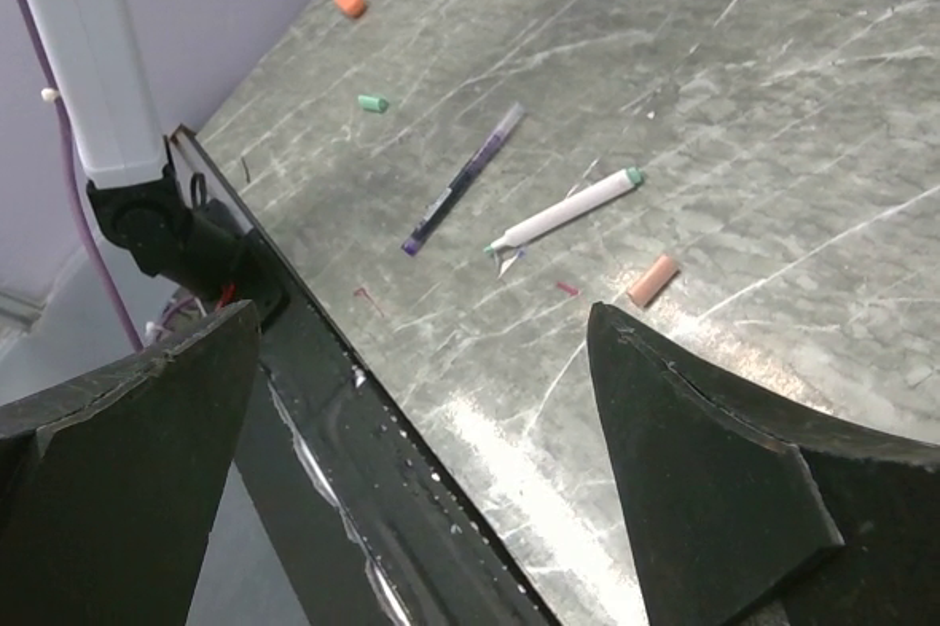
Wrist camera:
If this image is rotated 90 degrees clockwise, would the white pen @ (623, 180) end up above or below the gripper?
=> Below.
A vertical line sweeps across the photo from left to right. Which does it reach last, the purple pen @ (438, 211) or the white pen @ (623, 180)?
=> The white pen.
